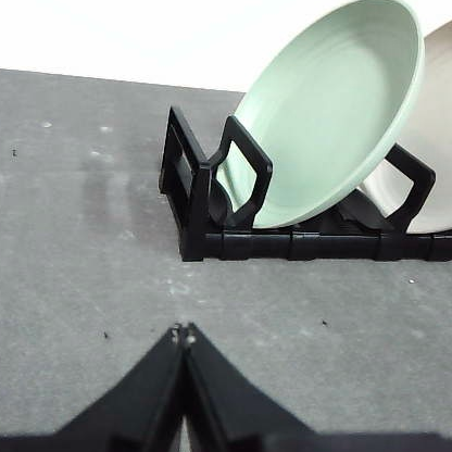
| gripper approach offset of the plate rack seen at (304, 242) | 9.8 in |
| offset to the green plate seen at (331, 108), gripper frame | 4.7 in right, 1.3 in up, 11.7 in forward |
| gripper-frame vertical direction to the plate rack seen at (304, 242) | down |
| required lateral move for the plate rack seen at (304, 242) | right |
